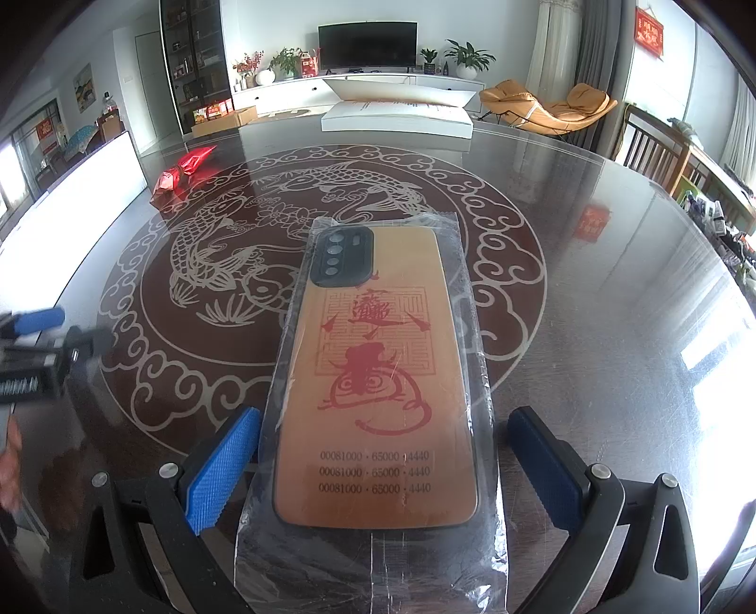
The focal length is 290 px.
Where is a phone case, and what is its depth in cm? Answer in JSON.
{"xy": [376, 442], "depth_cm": 8.0}
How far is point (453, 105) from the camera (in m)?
0.320
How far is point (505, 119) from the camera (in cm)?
141.6
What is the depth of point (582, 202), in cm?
23.2
